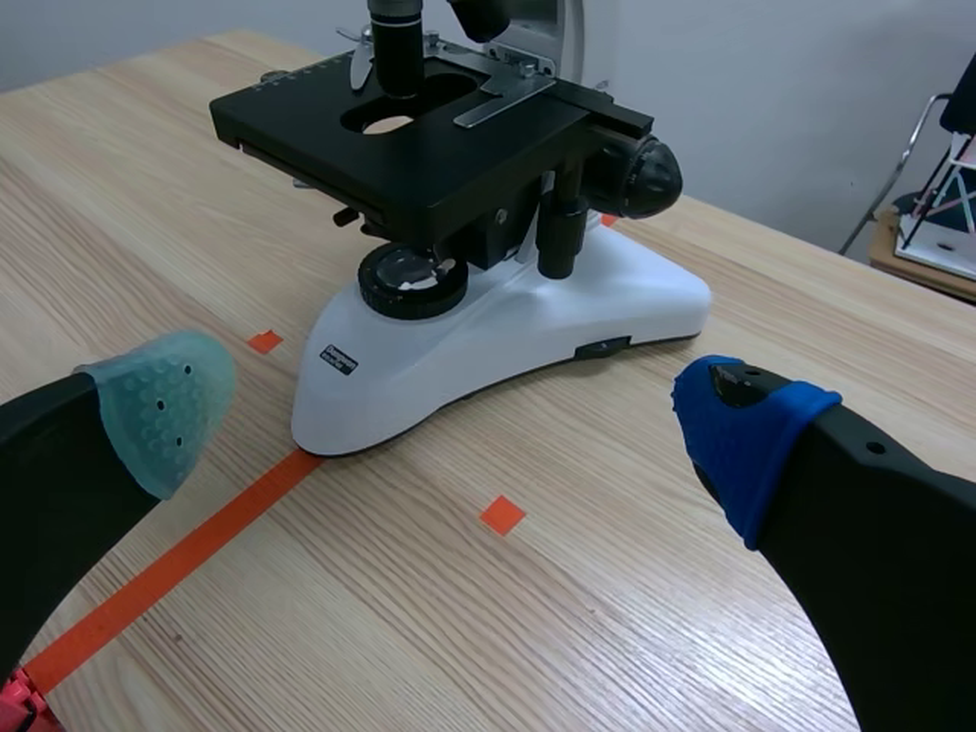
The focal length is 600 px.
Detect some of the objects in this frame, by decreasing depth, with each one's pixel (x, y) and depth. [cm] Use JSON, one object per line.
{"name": "orange tape square", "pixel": [264, 343], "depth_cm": 42.4}
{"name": "orange tape square", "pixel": [504, 516], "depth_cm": 34.0}
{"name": "orange tape strip", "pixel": [92, 633], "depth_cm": 28.6}
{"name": "white and black microscope", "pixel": [485, 176], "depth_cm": 24.0}

